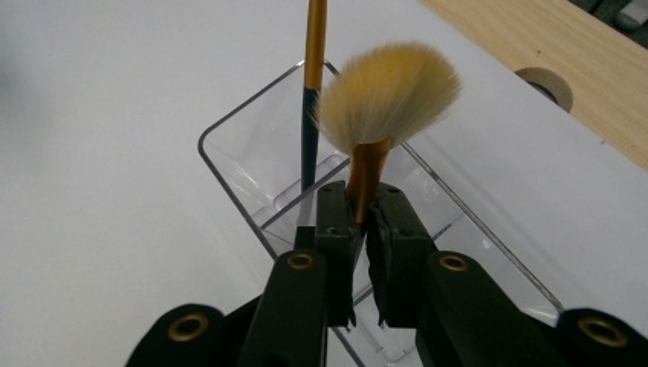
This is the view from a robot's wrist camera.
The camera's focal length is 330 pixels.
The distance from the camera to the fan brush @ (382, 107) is 0.08 m.
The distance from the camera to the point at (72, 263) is 0.23 m.
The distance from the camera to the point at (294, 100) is 0.15 m.
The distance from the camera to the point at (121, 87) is 0.27 m.
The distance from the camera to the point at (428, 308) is 0.07 m.
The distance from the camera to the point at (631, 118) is 0.24 m.
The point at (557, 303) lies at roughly 0.19 m from the camera.
